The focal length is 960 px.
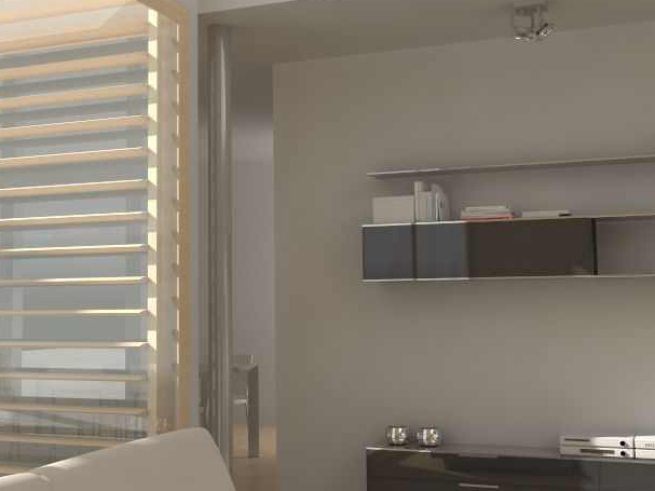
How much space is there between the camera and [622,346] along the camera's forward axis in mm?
5090

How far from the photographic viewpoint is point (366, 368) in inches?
218

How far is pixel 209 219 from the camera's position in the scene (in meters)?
4.93

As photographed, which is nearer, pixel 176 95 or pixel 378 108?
pixel 176 95

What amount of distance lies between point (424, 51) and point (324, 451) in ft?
7.83

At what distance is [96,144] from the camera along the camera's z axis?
3.89 meters

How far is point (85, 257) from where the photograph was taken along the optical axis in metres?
3.79

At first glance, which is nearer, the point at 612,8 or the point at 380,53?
the point at 612,8

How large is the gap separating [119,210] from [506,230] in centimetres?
206

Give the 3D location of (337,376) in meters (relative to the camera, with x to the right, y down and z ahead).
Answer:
(0.05, 0.76, 5.60)

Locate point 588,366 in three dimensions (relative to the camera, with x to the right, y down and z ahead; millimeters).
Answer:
(1368, 633, 5139)

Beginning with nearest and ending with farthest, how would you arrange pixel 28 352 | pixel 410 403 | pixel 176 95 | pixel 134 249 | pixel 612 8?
pixel 28 352, pixel 134 249, pixel 176 95, pixel 612 8, pixel 410 403

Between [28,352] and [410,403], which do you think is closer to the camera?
[28,352]

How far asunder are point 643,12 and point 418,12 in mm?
1159

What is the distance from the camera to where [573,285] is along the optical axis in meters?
5.19

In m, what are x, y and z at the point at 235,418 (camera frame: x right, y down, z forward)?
(-0.95, 1.79, 9.94)

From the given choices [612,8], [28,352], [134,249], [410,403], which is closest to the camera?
[28,352]

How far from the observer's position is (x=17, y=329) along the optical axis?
337 cm

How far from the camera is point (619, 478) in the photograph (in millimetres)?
4773

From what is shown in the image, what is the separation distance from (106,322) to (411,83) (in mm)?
2482

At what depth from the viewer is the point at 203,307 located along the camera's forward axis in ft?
33.2

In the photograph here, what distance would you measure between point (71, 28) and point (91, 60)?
17 cm

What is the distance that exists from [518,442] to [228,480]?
265 centimetres
